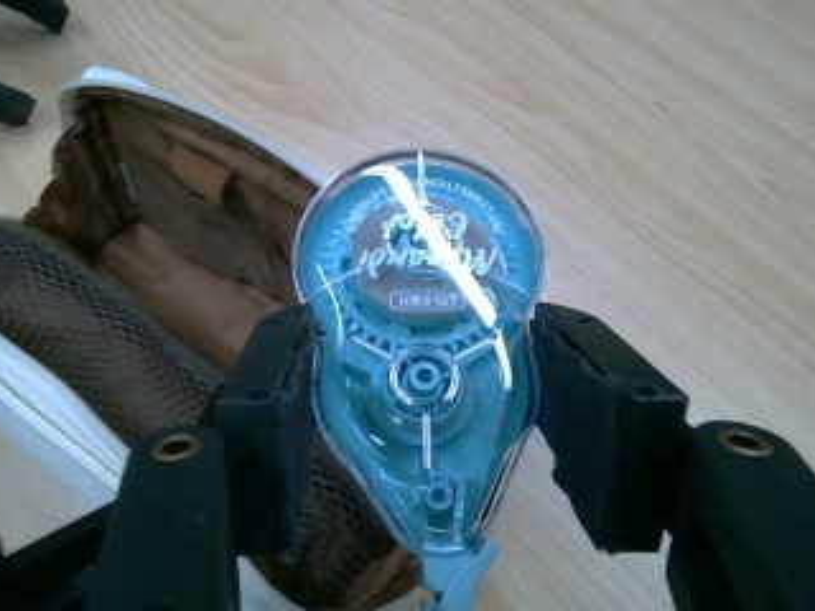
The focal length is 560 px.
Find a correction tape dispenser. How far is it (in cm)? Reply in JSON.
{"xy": [421, 344], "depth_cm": 8.8}
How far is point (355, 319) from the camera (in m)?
0.091
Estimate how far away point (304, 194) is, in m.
0.178
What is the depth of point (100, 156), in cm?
24.3
